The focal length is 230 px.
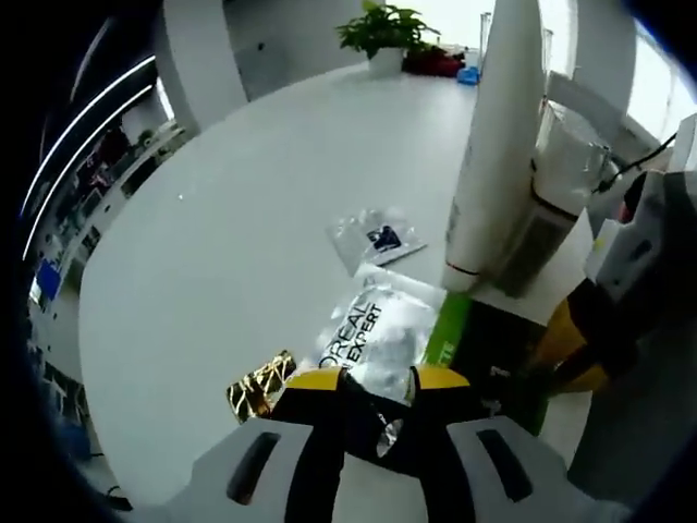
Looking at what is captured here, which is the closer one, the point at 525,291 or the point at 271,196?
the point at 525,291

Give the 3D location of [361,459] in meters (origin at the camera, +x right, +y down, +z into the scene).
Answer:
(-0.006, 0.109, 0.099)

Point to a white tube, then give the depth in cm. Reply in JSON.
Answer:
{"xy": [496, 142], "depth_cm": 5.9}

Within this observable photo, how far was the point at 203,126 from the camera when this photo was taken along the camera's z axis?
153.9 cm

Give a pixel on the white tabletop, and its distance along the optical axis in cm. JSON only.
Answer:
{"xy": [240, 218], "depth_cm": 22.8}

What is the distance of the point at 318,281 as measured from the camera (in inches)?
6.65

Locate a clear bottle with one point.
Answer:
(550,207)

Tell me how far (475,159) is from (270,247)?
180 mm

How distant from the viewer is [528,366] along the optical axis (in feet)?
0.355

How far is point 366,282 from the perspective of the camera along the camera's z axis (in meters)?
0.163

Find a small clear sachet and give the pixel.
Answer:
(376,236)

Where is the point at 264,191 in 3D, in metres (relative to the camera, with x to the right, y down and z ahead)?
(-0.131, -0.095, 0.251)

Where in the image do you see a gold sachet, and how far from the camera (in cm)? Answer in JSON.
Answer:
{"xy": [259, 385], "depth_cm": 12.8}

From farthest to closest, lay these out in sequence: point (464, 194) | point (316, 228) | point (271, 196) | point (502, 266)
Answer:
point (271, 196) > point (316, 228) > point (502, 266) > point (464, 194)

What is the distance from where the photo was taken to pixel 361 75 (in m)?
0.710

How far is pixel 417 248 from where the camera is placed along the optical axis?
0.175 meters

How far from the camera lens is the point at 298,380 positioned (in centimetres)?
8.8

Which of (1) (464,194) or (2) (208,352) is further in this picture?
(2) (208,352)

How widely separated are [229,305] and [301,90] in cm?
86.6

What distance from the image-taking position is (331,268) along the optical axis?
0.174 metres

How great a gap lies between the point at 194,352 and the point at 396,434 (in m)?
0.169

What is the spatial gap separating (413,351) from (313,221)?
143mm
